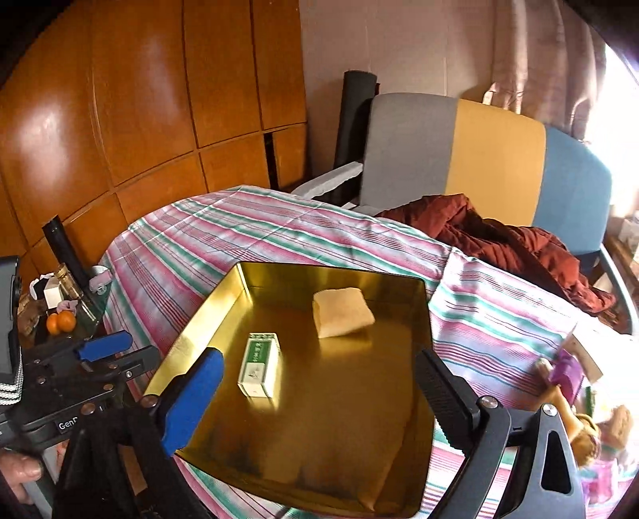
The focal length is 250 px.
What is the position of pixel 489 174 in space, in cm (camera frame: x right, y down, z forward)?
(63.2, -38.9, 68.2)

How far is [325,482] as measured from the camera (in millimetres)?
171

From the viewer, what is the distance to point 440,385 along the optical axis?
0.271ft

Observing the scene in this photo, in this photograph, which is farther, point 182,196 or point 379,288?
point 182,196

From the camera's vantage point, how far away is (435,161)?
31.38 inches

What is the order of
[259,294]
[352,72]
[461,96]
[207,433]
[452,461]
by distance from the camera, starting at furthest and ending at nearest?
1. [352,72]
2. [461,96]
3. [259,294]
4. [207,433]
5. [452,461]

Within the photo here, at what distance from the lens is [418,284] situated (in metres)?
0.300

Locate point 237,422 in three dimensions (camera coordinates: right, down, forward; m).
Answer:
(-0.087, 0.153, 0.221)

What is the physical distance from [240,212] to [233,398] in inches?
20.03

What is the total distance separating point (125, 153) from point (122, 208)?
198mm

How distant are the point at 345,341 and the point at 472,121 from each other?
0.929 m

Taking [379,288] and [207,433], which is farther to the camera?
[379,288]

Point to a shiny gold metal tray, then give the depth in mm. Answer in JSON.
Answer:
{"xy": [192, 335], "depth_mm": 271}

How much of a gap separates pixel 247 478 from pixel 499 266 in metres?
0.593

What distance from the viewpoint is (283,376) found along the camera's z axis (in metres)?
0.266

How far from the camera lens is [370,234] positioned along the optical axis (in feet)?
1.590

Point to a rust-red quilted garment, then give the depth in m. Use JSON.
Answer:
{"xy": [511, 236], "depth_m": 0.438}

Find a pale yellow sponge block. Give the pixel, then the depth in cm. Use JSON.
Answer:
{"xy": [343, 306], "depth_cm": 29.8}

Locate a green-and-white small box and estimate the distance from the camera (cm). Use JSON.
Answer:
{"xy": [261, 369], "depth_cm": 23.5}

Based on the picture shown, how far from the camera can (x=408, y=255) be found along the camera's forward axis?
0.423 meters

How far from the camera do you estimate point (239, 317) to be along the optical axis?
0.340 m
